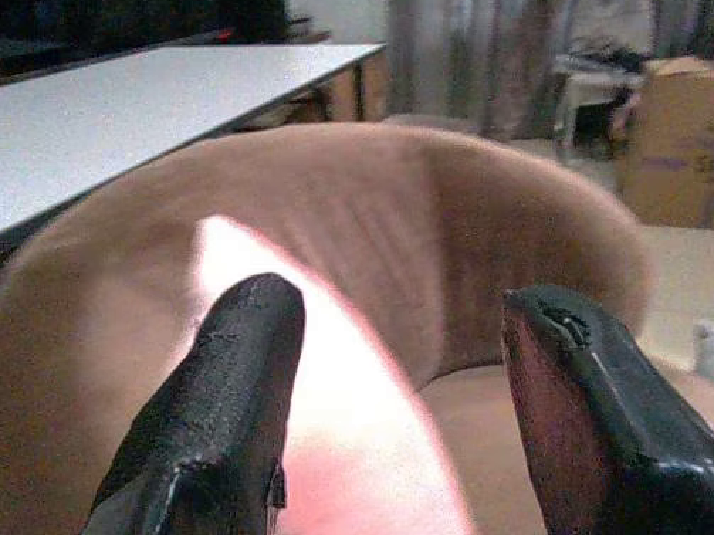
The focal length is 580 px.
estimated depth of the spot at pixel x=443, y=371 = 82.9 centimetres
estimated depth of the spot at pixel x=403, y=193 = 77.0 centimetres
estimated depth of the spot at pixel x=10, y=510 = 32.8 centimetres
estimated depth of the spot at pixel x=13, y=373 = 39.0 centimetres
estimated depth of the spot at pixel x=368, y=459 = 32.2 centimetres
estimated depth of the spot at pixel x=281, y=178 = 66.5 centimetres
